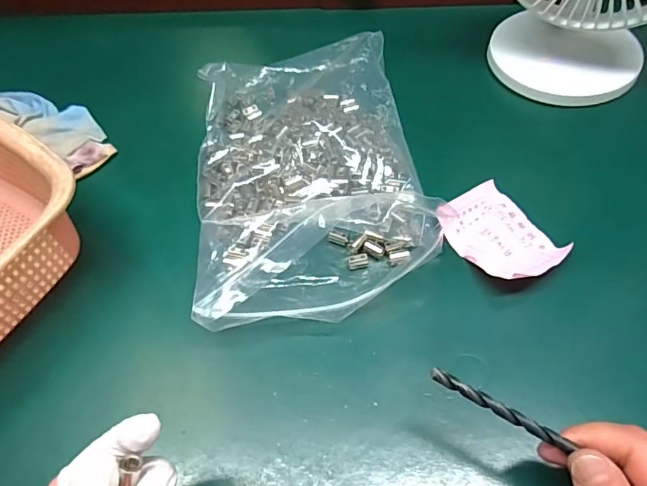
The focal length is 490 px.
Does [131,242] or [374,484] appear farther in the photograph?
[131,242]

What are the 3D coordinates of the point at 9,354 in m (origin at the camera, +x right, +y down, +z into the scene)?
(-0.213, 0.076, 0.333)

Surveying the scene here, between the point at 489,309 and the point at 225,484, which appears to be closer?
the point at 225,484

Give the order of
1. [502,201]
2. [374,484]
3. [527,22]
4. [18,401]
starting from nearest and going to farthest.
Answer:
[374,484]
[18,401]
[502,201]
[527,22]

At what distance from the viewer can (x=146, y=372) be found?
32.7 cm

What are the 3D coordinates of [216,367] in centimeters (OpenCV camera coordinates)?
(-7.1, 8.3, 32.6)

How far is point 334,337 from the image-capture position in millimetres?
334

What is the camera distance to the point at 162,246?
0.393m

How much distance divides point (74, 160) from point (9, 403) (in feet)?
0.701

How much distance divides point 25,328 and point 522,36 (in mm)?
499

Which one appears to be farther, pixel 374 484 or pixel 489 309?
pixel 489 309

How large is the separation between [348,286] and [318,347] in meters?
0.051

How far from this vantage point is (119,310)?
353mm

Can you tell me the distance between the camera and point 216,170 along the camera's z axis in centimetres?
40.9

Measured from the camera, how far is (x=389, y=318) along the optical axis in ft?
1.113

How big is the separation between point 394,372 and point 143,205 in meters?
0.255

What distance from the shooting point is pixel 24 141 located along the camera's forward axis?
1.139 feet

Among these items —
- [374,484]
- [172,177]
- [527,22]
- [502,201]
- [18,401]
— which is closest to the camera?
[374,484]

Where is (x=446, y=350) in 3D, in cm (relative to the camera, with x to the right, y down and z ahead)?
(8.2, 7.1, 32.7)

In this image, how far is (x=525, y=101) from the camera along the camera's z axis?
47.0cm

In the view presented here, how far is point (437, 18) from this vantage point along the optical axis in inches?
20.13

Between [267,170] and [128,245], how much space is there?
12.6cm

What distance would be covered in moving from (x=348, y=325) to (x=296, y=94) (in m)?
0.243
